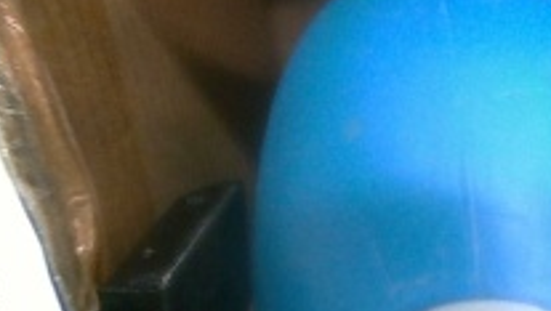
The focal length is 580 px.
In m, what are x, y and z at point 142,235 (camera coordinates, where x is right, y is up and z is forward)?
(-0.018, -0.011, 0.081)

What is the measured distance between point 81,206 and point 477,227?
0.165 feet

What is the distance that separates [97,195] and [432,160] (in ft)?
0.149

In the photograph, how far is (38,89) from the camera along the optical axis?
0.074 metres

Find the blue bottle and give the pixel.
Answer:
(459, 163)

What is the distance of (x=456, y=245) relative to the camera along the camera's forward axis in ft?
0.201

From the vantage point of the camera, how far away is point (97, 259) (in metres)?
0.069

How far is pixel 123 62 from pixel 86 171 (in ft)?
0.075

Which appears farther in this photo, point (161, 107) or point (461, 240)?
point (161, 107)

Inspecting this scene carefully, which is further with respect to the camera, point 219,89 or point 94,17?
point 219,89

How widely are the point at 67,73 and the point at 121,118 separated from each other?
14mm

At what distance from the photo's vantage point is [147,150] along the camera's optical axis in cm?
8.6

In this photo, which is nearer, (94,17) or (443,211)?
(443,211)

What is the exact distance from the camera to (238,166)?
145 millimetres

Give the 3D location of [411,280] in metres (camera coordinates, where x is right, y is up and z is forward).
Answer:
(0.015, -0.014, 0.062)

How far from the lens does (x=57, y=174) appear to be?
0.076 m

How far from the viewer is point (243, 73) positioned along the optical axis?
170mm

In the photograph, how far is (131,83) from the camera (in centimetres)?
9.9
